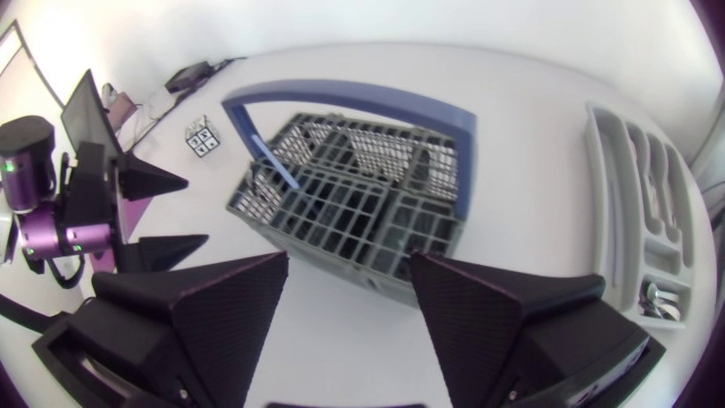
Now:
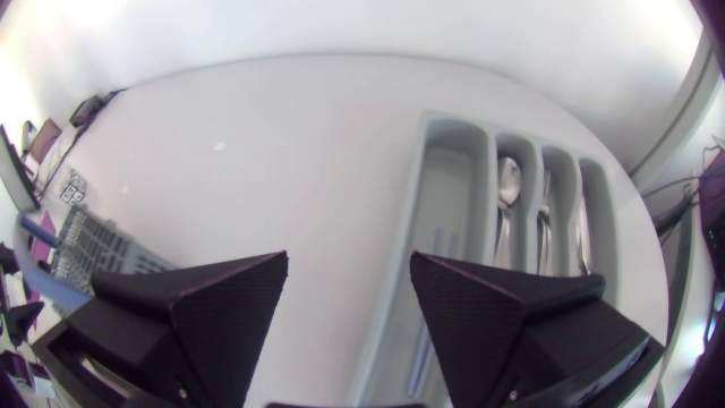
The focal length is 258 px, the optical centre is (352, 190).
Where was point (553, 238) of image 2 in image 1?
[655, 193]
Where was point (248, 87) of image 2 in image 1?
[431, 65]
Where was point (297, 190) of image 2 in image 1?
[518, 145]
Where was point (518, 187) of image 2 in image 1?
[636, 158]
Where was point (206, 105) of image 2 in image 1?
[390, 73]
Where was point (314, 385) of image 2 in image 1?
hidden
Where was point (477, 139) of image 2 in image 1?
[615, 125]
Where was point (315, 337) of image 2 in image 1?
[559, 246]
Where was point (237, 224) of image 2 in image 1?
[479, 165]
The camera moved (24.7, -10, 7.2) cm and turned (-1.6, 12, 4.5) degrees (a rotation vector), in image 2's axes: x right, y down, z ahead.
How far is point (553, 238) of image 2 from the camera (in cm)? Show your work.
Match in image 1: (655, 193)
Lens distortion: too large to triangulate
Depth by eye ≈ 23.8 cm
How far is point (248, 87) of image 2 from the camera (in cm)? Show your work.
Match in image 1: (431, 65)
Lens distortion: too large to triangulate
Depth by eye ≈ 44.9 cm
